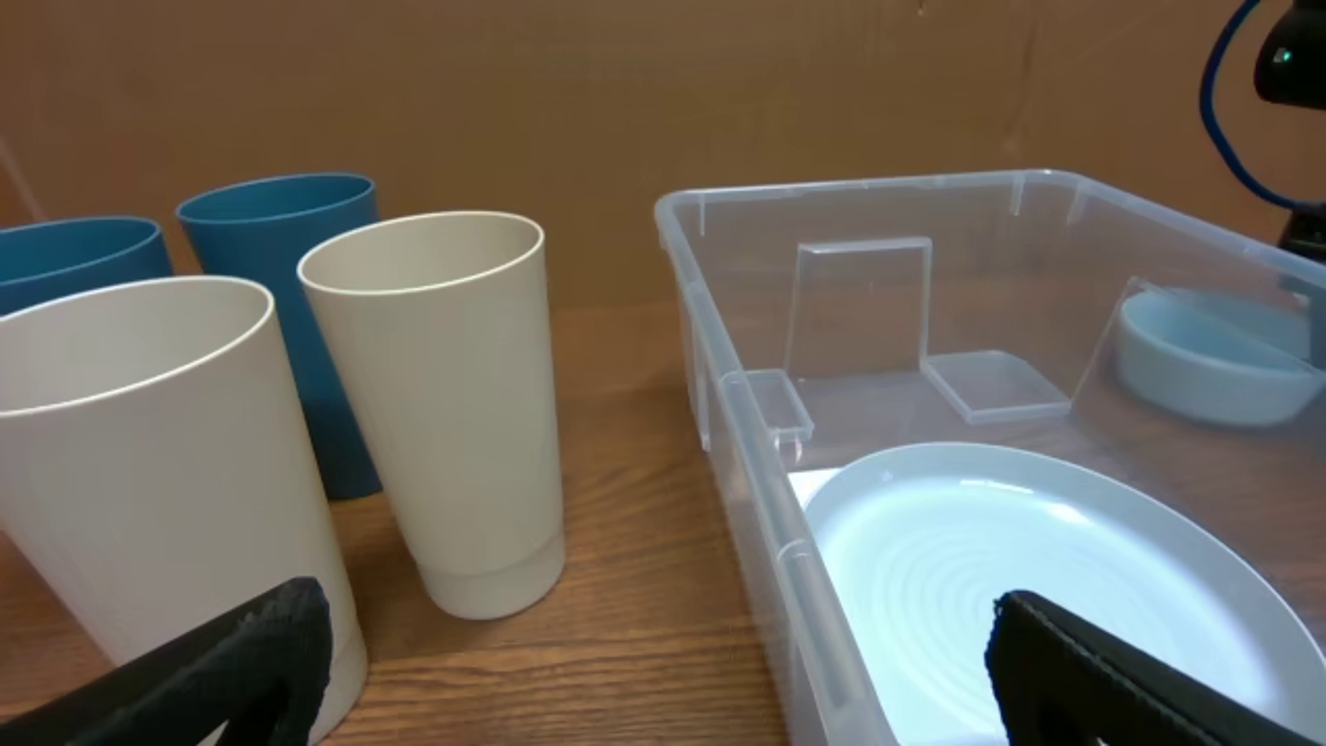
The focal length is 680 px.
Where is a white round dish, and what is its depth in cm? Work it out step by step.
Position in the image: (1213, 349)
Edges: (1212, 420), (1229, 297)
Span in pixels = sqrt((1229 - 1212)**2 + (420 - 297)**2) = 124 px
Actual span ~ 6.7 cm
Distance from the camera = focal length * actual span / span in pixels = 680 * 6.7 / 124 = 36.7 cm
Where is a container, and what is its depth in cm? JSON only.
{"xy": [904, 301], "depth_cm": 46.4}
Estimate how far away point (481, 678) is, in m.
0.282
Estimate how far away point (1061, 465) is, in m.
0.334
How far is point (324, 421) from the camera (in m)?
0.358
